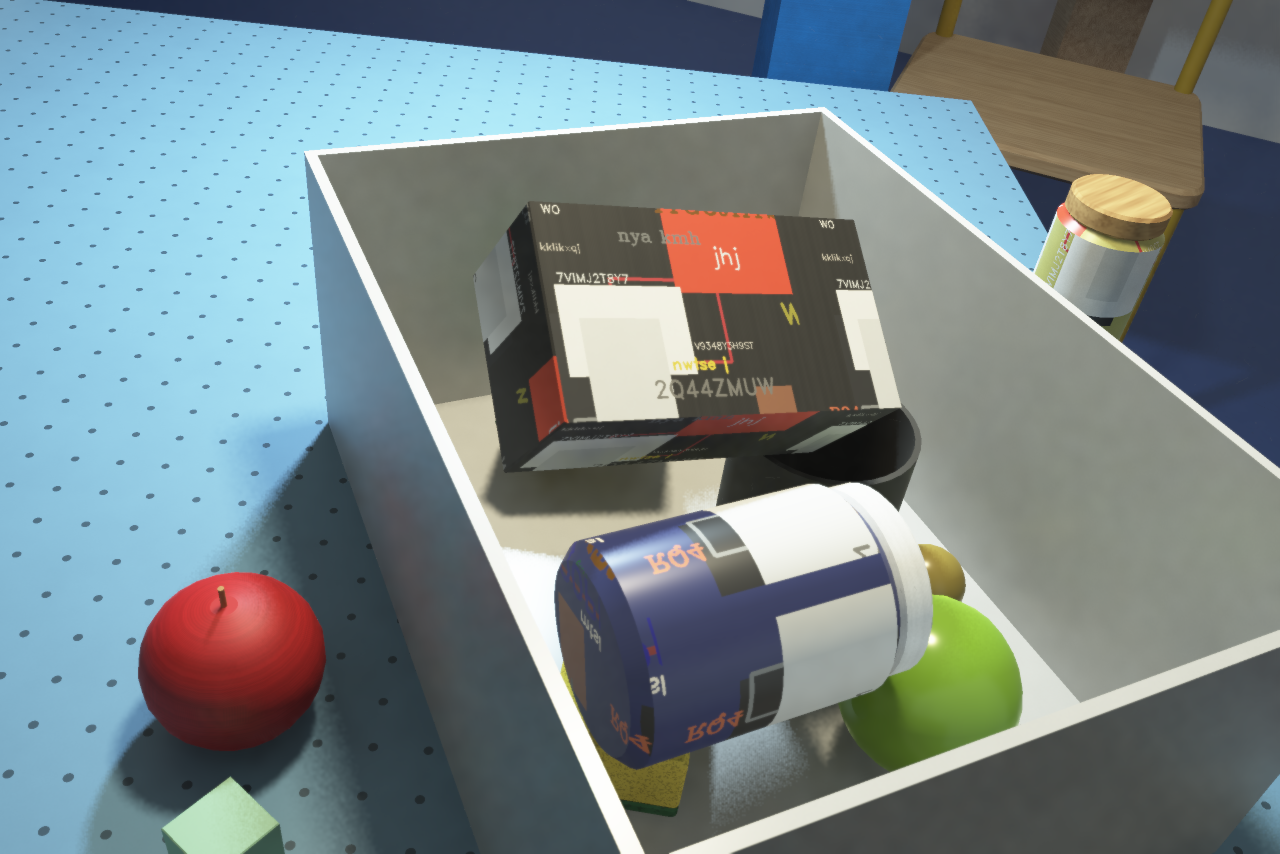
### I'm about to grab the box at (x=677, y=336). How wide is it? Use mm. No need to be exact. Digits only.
105

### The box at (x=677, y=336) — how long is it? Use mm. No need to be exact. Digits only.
167

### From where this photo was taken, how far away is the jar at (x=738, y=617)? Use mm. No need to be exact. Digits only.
371

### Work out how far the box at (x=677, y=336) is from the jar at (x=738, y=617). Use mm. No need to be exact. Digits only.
112

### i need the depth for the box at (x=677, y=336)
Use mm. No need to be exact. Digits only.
420

